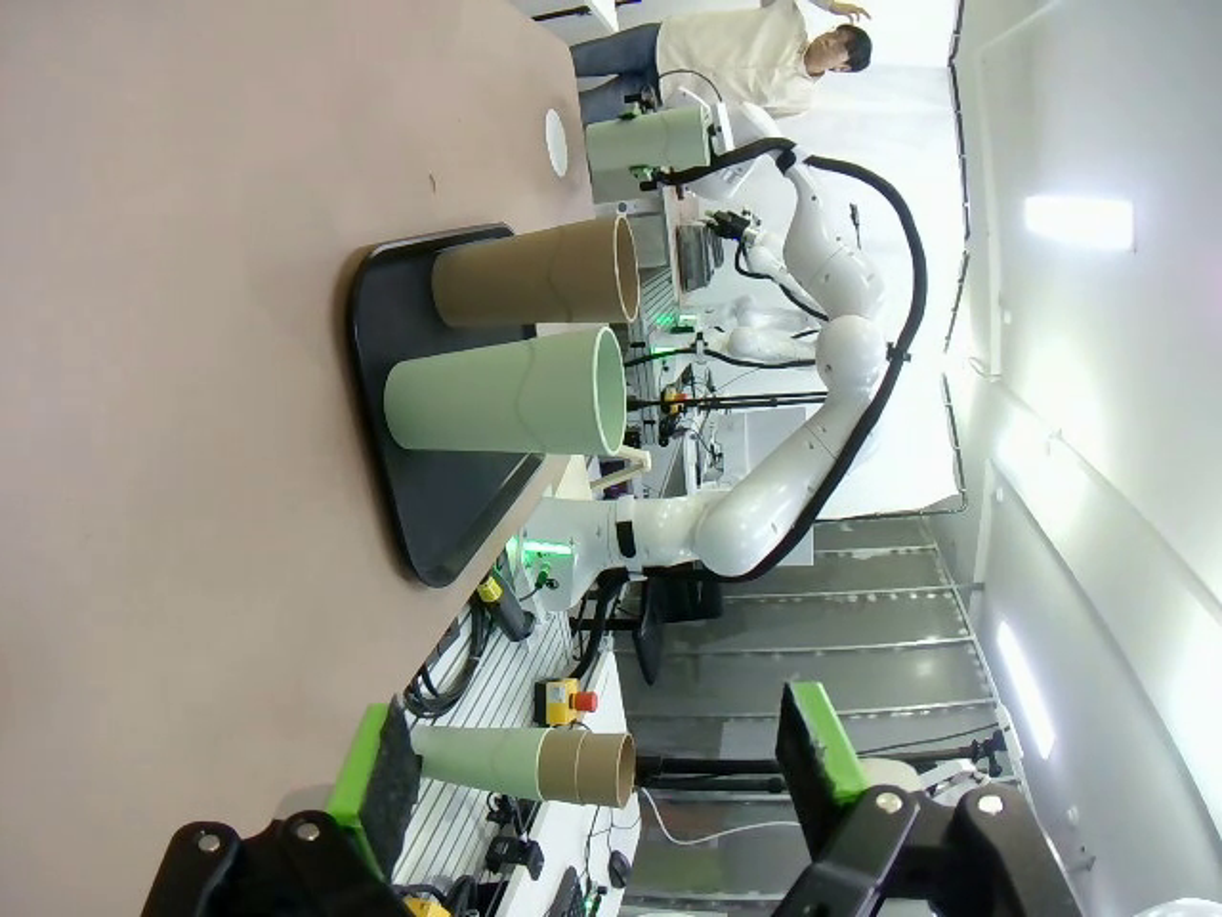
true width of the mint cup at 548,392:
6.9 cm
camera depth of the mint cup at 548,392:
41.6 cm
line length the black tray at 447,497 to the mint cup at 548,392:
22.0 cm
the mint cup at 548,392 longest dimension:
16.6 cm
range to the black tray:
59.7 cm
